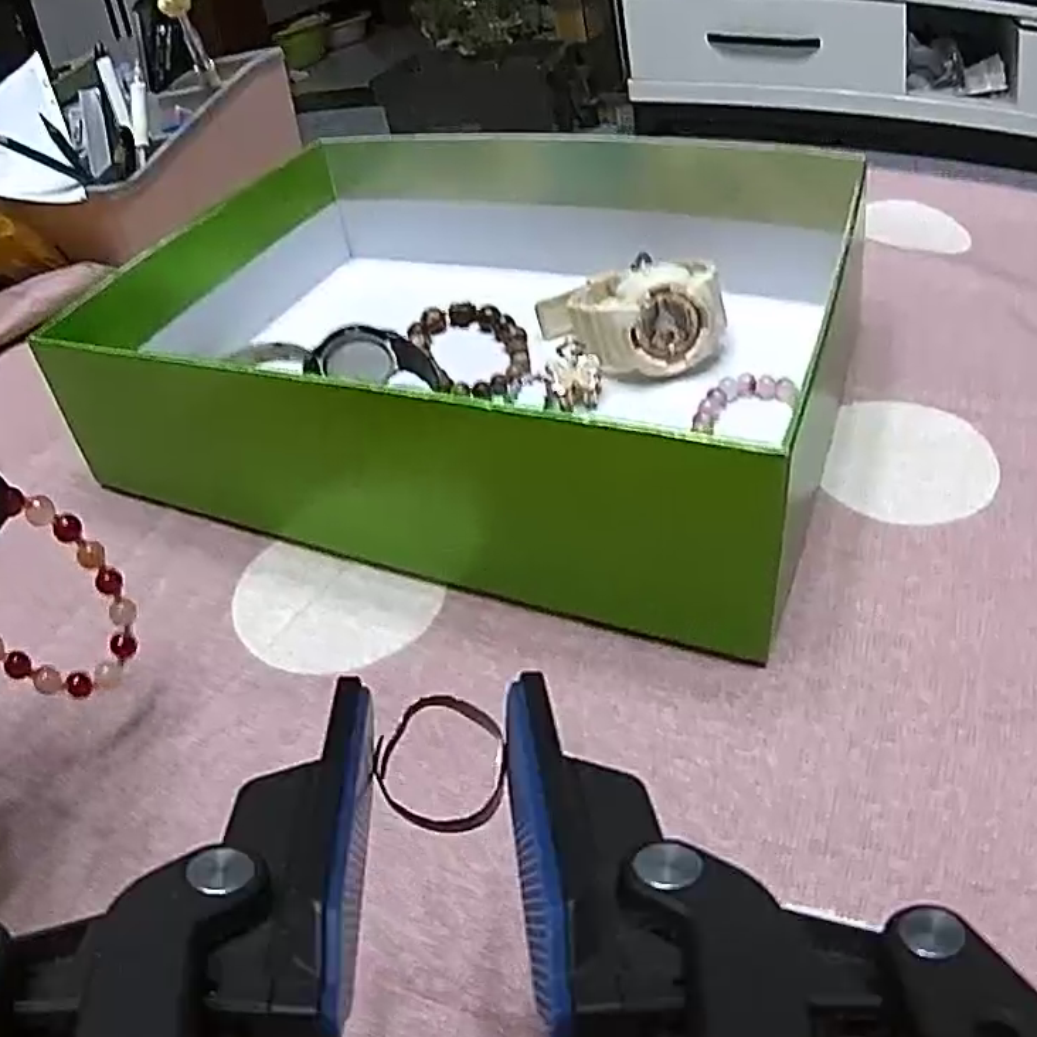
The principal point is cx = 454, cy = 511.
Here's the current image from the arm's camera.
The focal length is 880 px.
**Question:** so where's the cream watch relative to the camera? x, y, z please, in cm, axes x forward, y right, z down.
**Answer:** (32.3, 7.8, -6.2)

